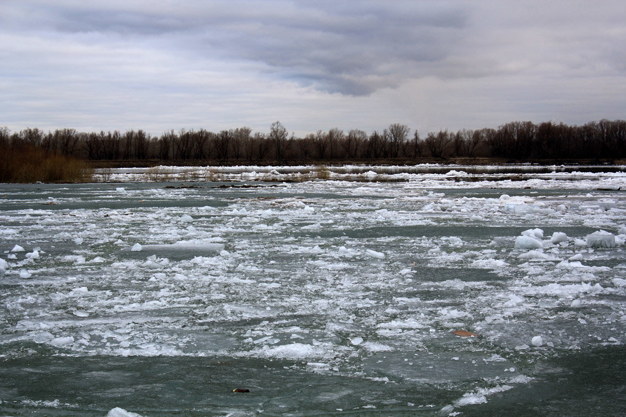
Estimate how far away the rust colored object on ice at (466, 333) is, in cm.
394.7
